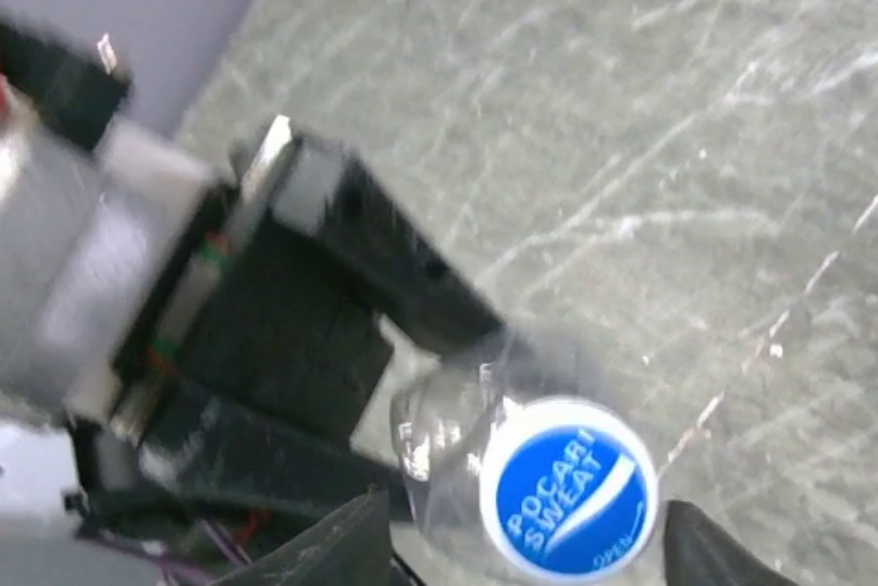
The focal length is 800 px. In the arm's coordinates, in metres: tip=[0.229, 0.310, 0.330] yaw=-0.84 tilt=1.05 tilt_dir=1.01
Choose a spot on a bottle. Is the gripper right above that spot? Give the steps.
Bottle: at (531, 476)
Going straight down, the gripper lands at: (523, 513)
Error right in the picture ~ 0.012 m
Error up in the picture ~ 0.006 m
Picture right, in the arm's axes = (cos(yaw), sin(yaw)) = (cos(-0.84), sin(-0.84)) = (0.667, -0.745)
Picture up, in the arm's axes = (-sin(yaw), cos(yaw)) = (0.745, 0.667)
Move = error right * picture right + error up * picture up = 0.012 * (0.667, -0.745) + 0.006 * (0.745, 0.667) = (0.012, -0.005) m
Target = tip + move = (0.229, 0.310) + (0.012, -0.005) = (0.241, 0.305) m
Distance to move = sqrt(0.012**2 + (-0.005)**2) = 0.013 m
Lined up (within 0.02 m)? 0.013 < 0.02, so yes
